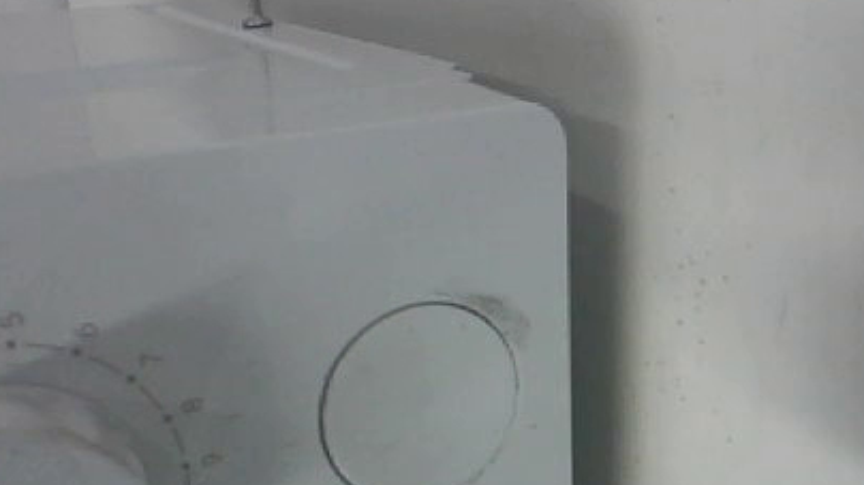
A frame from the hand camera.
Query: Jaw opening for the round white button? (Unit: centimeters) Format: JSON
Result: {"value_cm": 3.6}
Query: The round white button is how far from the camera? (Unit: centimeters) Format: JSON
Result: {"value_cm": 17.5}
